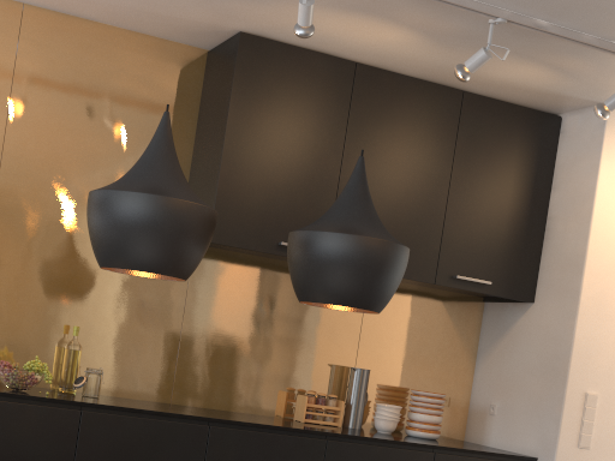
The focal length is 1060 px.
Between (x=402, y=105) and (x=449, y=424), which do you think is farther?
(x=449, y=424)

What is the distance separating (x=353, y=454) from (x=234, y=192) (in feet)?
4.71

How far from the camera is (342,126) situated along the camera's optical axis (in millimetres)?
5594

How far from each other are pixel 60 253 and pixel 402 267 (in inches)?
95.7

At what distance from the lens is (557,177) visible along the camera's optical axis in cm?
611

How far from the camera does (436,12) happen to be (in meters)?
4.79

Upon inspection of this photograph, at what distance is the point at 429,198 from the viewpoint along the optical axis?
5.79 metres

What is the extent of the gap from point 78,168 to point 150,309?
0.82 metres

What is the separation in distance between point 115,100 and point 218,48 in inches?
23.4

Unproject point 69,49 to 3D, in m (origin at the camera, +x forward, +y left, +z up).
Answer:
(5.49, 1.22, 0.92)

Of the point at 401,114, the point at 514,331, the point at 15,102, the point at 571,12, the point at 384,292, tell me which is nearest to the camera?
the point at 384,292

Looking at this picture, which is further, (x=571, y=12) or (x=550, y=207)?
(x=550, y=207)

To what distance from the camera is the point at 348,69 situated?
18.5ft

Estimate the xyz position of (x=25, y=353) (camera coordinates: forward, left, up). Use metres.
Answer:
(5.29, 1.43, -0.62)

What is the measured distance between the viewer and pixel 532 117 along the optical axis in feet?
20.0

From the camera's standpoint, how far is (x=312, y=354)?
5.98 metres

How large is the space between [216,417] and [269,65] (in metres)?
1.77

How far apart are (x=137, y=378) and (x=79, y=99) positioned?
4.85 feet

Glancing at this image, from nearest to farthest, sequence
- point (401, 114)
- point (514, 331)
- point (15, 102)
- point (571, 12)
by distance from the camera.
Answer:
point (571, 12)
point (15, 102)
point (401, 114)
point (514, 331)

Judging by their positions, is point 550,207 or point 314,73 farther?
point 550,207

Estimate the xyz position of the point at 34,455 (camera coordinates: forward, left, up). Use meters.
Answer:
(4.60, 1.22, -1.00)

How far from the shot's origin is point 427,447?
5.45 m

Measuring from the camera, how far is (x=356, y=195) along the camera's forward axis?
3608 mm
